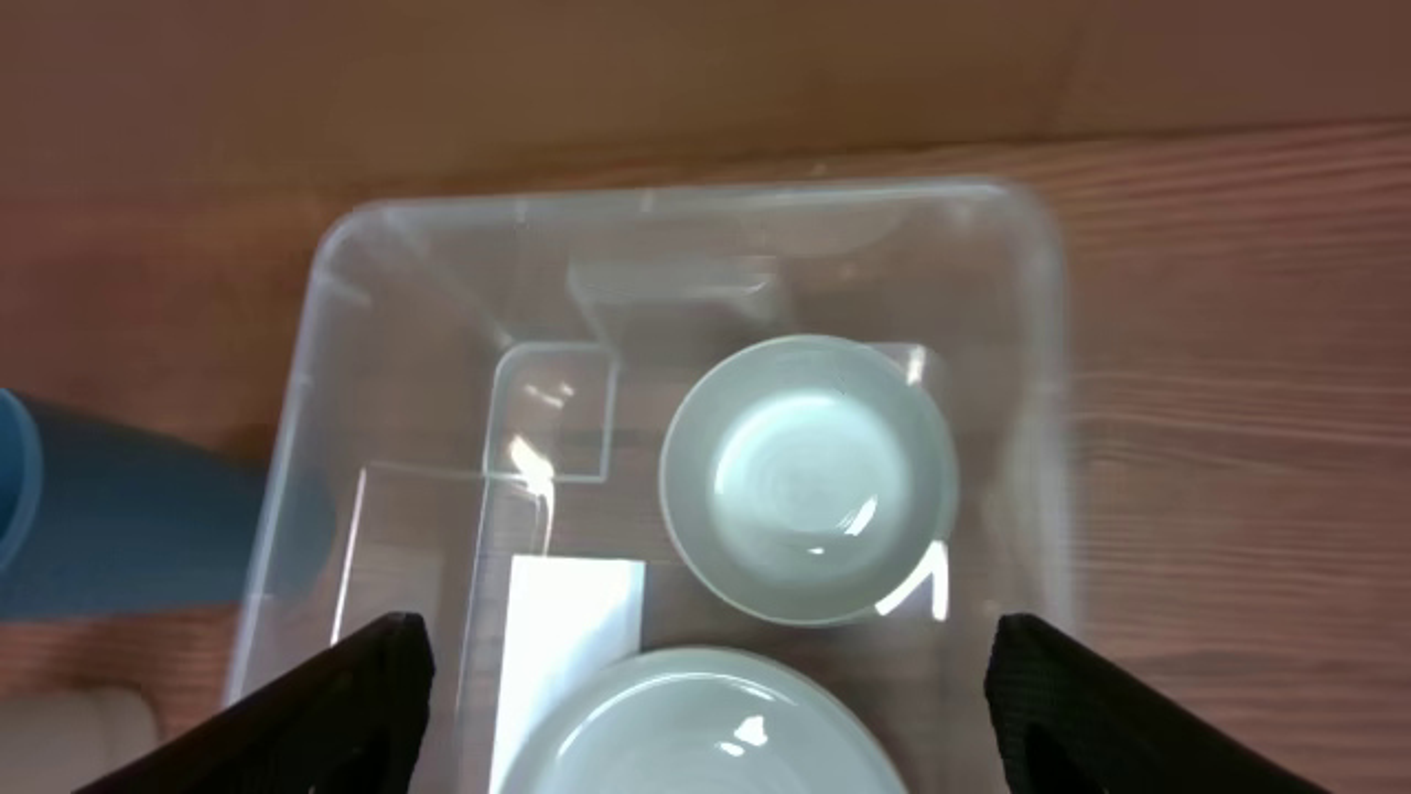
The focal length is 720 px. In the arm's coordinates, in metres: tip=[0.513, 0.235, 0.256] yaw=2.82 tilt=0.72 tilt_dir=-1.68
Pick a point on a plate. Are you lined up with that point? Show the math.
Plate: at (697, 720)
Going straight down, the gripper lands at: (791, 613)
Offset right in the picture ≈ -0.045 m
Offset up in the picture ≈ -0.048 m
Picture right, in the arm's axes = (cos(yaw), sin(yaw)) = (cos(2.82), sin(2.82)) = (-0.949, 0.316)
Picture up, in the arm's axes = (-sin(yaw), cos(yaw)) = (-0.316, -0.949)
Move = offset right × picture right + offset up × picture up = -0.045 × (-0.949, 0.316) + (-0.048) × (-0.316, -0.949) = (0.058, 0.031) m
Goal = tip + move = (0.513, 0.235) + (0.058, 0.031) = (0.571, 0.266) m
Distance to move = √(0.058² + 0.031²) = 0.066 m
Lined up (within 0.02 m)? 0.066 ≥ 0.02, so no
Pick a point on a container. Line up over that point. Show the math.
Container: at (521, 320)
Going straight down, the gripper lands at: (791, 613)
Offset right in the picture ≈ -0.136 m
Offset up in the picture ≈ 0.141 m
Picture right, in the arm's axes = (cos(yaw), sin(yaw)) = (cos(2.82), sin(2.82)) = (-0.949, 0.316)
Picture up, in the arm's axes = (-sin(yaw), cos(yaw)) = (-0.316, -0.949)
Move = offset right × picture right + offset up × picture up = -0.136 × (-0.949, 0.316) + 0.141 × (-0.316, -0.949) = (0.085, -0.177) m
Goal = tip + move = (0.513, 0.235) + (0.085, -0.177) = (0.598, 0.058) m
Distance to move = √(0.085² + (-0.177)²) = 0.196 m
Lined up already (within 0.02 m)? 0.196 ≥ 0.02, so no
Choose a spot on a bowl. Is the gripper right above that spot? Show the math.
Bowl: at (805, 473)
Going straight down, the gripper lands at: (791, 613)
Offset right in the picture ≈ 0.006 m
Offset up in the picture ≈ 0.060 m
Picture right, in the arm's axes = (cos(yaw), sin(yaw)) = (cos(2.82), sin(2.82)) = (-0.949, 0.316)
Picture up, in the arm's axes = (-sin(yaw), cos(yaw)) = (-0.316, -0.949)
Move = offset right × picture right + offset up × picture up = 0.006 × (-0.949, 0.316) + 0.060 × (-0.316, -0.949) = (-0.025, -0.055) m
Goal = tip + move = (0.513, 0.235) + (-0.025, -0.055) = (0.488, 0.180) m
Distance to move = √((-0.025)² + (-0.055)²) = 0.060 m
Lined up (within 0.02 m)? 0.060 ≥ 0.02, so no
